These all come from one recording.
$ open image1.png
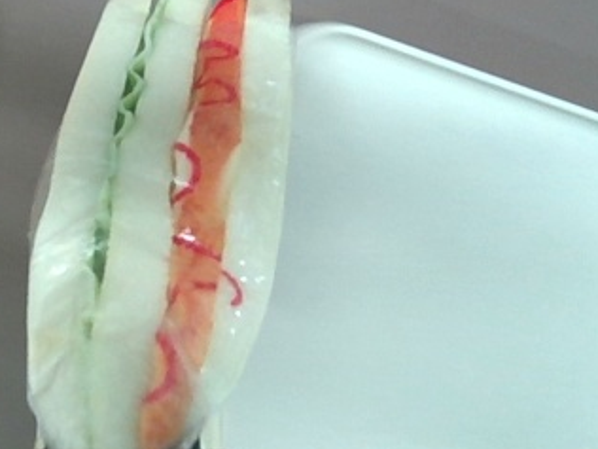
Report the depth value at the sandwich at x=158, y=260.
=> 0.141 meters.
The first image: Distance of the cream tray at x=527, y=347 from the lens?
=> 0.362 meters.
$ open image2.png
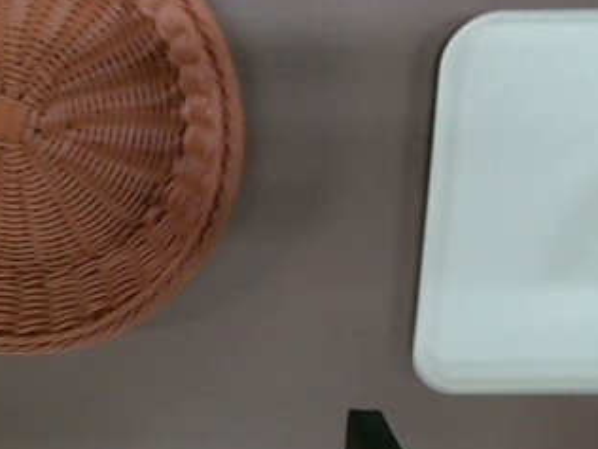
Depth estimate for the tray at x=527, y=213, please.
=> 0.514 meters.
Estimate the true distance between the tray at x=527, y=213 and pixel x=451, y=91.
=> 0.101 meters.
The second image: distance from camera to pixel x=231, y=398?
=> 0.552 meters.
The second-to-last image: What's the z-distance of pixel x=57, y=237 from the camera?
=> 0.140 meters.
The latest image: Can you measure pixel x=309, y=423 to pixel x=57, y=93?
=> 0.306 meters.
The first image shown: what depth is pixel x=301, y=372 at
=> 0.357 meters.
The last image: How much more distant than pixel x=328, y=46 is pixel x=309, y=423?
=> 0.108 meters.
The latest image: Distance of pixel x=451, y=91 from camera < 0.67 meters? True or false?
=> True.
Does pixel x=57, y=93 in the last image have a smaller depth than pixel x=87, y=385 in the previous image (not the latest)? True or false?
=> False.
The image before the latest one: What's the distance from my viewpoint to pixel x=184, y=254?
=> 0.142 meters.
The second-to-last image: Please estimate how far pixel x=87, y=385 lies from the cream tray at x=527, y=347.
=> 0.275 meters.
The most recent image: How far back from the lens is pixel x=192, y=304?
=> 0.518 meters.
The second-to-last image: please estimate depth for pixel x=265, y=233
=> 0.151 meters.
